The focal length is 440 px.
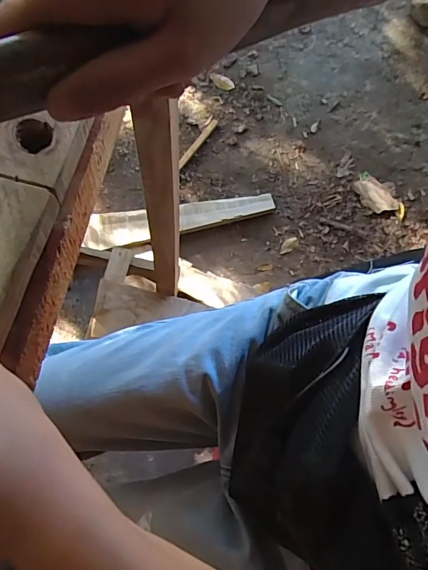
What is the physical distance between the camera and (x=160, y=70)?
165mm

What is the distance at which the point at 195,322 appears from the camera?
47.0 cm

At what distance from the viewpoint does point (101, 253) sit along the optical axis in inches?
41.73

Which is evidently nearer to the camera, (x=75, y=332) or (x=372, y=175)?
(x=75, y=332)

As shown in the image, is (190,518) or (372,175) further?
(372,175)

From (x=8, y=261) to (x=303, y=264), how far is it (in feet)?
3.540

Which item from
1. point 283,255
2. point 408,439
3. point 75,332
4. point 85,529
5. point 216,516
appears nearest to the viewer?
point 85,529

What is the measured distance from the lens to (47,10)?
0.501ft

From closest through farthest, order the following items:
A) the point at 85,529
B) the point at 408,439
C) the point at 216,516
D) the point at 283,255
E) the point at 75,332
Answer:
the point at 85,529 < the point at 408,439 < the point at 216,516 < the point at 75,332 < the point at 283,255

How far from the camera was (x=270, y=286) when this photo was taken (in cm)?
119.8

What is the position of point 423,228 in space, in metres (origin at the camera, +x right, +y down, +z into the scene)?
(0.579, -0.156, 1.256)

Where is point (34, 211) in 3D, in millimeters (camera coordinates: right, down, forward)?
(-94, -38, 224)

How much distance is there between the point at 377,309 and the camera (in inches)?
14.04

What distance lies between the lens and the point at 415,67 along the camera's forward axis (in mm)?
1365

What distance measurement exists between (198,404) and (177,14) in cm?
33.9

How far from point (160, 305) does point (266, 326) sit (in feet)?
1.974

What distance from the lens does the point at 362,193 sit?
1.285m

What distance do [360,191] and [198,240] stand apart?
19.19 inches

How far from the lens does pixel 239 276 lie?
3.988 ft

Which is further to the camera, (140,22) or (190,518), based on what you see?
(190,518)

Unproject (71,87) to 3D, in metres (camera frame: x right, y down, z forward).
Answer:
(-0.054, -0.075, 0.163)

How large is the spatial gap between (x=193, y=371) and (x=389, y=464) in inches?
7.38

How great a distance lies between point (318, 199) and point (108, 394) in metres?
1.005
